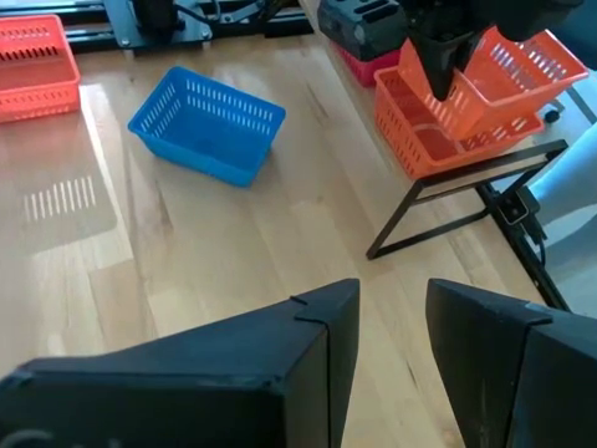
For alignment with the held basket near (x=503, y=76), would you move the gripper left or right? right
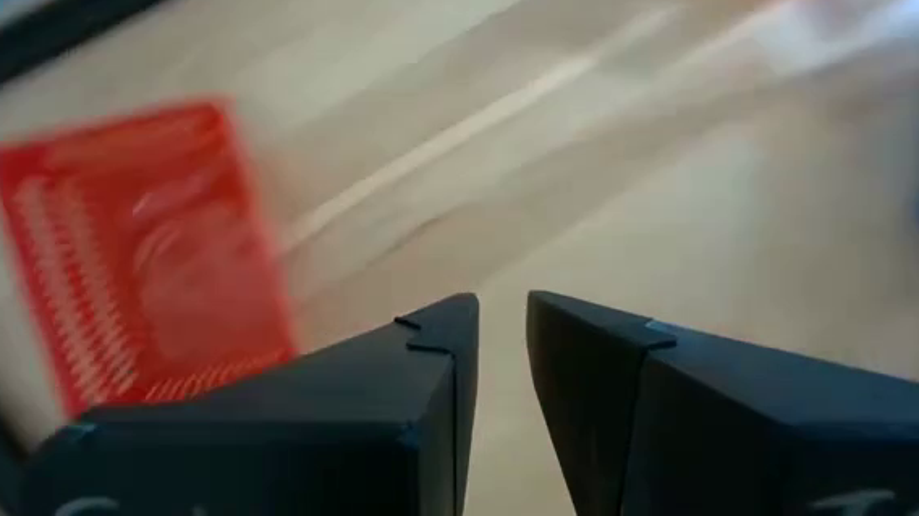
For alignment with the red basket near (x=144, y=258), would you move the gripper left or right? left
